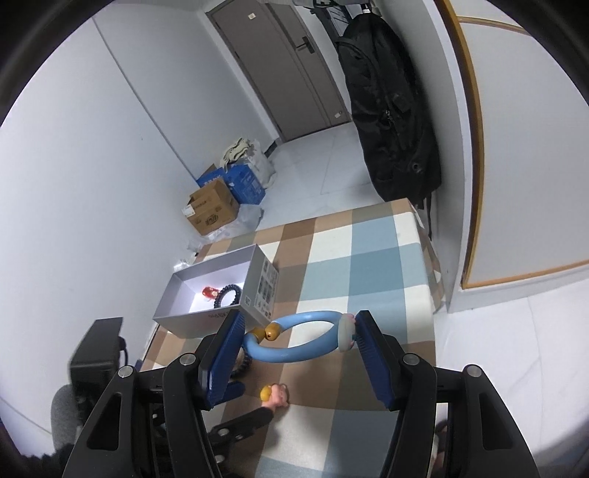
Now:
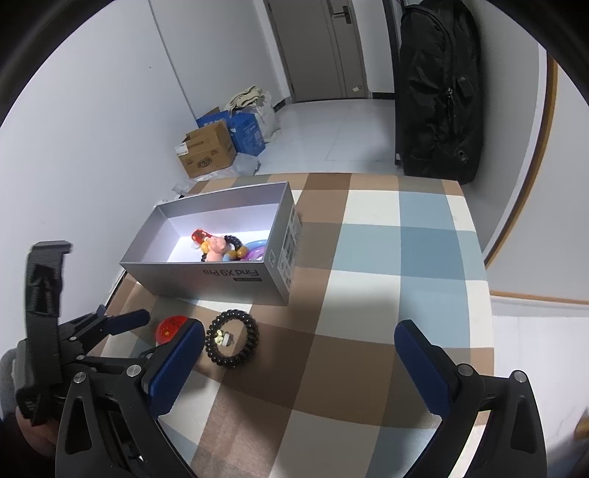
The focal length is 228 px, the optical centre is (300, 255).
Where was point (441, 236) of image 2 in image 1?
[385, 254]
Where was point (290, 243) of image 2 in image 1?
[265, 287]
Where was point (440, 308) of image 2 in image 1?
[380, 315]
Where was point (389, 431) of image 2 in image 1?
[342, 413]
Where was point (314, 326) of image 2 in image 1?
[287, 342]
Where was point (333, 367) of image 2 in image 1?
[300, 369]
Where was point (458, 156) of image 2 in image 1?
[413, 169]
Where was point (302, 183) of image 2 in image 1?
[280, 235]
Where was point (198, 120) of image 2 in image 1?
[198, 181]
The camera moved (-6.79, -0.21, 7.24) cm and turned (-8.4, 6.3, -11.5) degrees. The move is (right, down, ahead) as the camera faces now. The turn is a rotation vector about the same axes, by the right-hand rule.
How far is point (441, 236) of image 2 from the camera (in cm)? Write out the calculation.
Same point in image 1: (385, 254)
Lens distortion: too large to triangulate
Estimated depth ≈ 19.9 cm
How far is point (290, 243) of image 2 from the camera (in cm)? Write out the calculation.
Same point in image 1: (265, 287)
Lens distortion: small
Without the rotation = (265, 287) rotated by (8.4, -6.3, 11.5) degrees = (237, 244)
Shift in x = 237 − 290 = -53 px
Pixels from centre = 237 − 300 = -63 px
Depth = (focal length × move right − pixels from centre × move ahead) / shift = (228 × (-6.79) − (-63) × 7.24) / (-53) = (-1548.12 − (-456.12)) / (-53) = -1092 / (-53) = 20.6 cm
